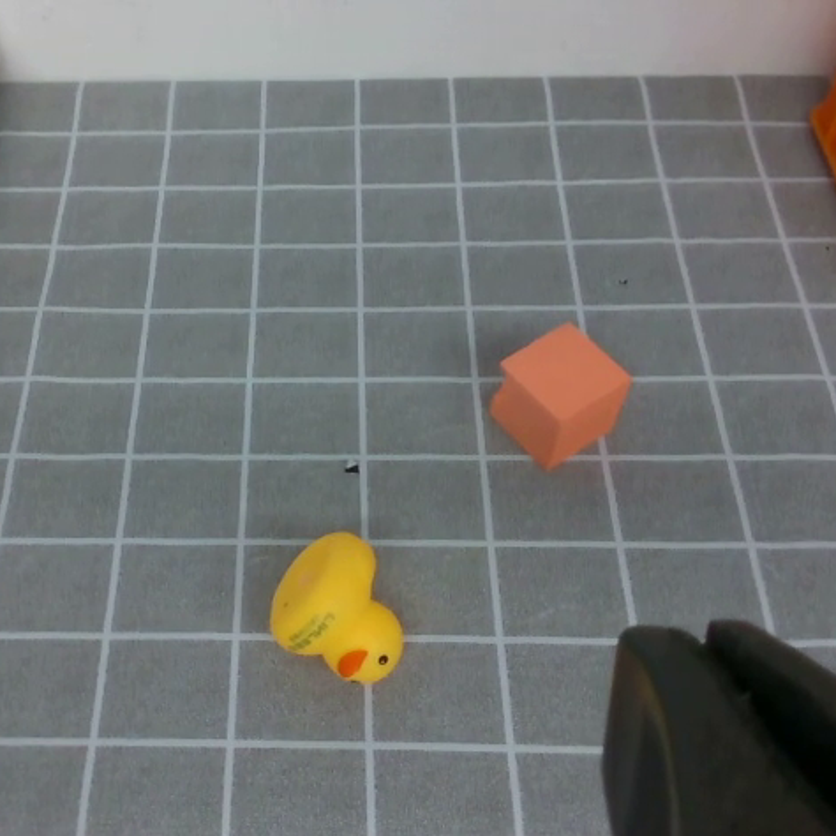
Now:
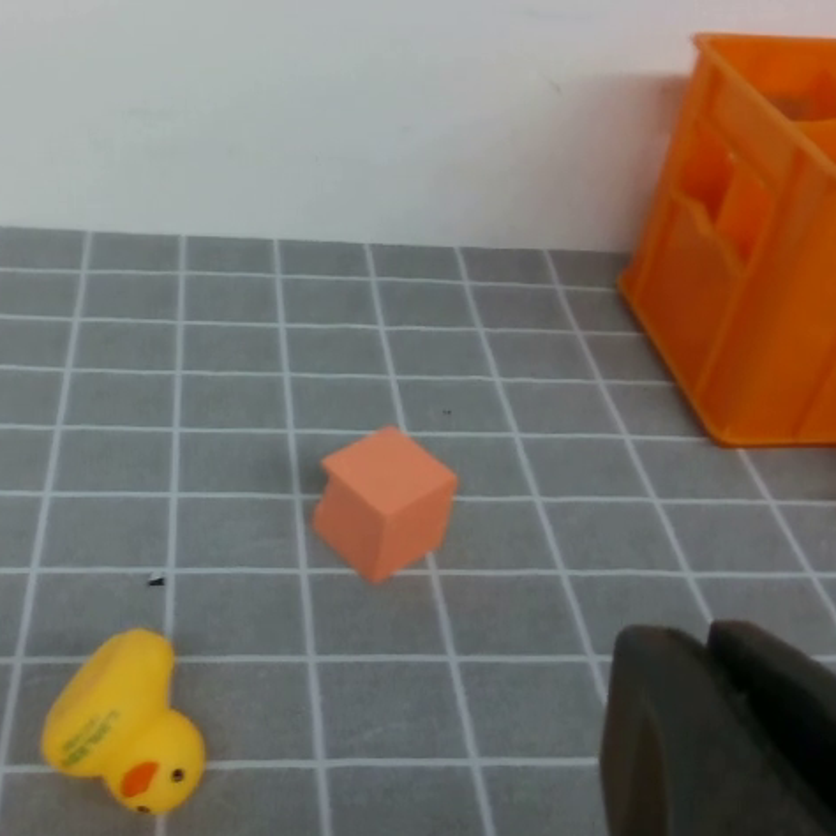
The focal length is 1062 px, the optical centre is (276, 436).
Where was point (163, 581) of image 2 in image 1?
[357, 468]
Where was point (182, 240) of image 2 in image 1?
[356, 86]
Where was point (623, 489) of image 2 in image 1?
[796, 365]
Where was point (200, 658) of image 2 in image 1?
[393, 542]
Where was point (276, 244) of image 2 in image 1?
[451, 84]
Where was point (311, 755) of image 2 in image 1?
[491, 632]
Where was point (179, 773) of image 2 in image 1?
[384, 658]
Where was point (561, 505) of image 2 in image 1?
[733, 384]
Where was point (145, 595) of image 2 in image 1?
[342, 481]
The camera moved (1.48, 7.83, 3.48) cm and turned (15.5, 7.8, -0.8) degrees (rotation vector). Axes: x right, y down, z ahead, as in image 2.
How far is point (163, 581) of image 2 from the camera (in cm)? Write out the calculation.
In image 1: (357, 468)
Lens distortion: small
With the camera's turn undone = (357, 468) rotated by (-15.5, -7.8, 0.8) degrees = (209, 766)
Shift in y = 766 - 581 = 185 px
Pixels from centre = 766 - 436 = 330 px
Depth = (focal length * move down - pixels from centre * move ahead) / shift = (1062 * 7.83 - 330 * 3.48) / 185 = (8315.46 - 1148.4) / 185 = 7167.06 / 185 = 38.7 cm
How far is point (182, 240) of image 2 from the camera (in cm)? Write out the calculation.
In image 1: (356, 86)
Lens distortion: small
With the camera's turn undone = (356, 86) rotated by (-15.5, -7.8, 0.8) degrees = (213, 386)
Shift in y = 386 - 240 = 146 px
Pixels from centre = 386 - 436 = -50 px
Depth = (focal length * move down - pixels from centre * move ahead) / shift = (1062 * 7.83 - (-50) * 3.48) / 146 = (8315.46 - (-174)) / 146 = 8489.46 / 146 = 58.1 cm
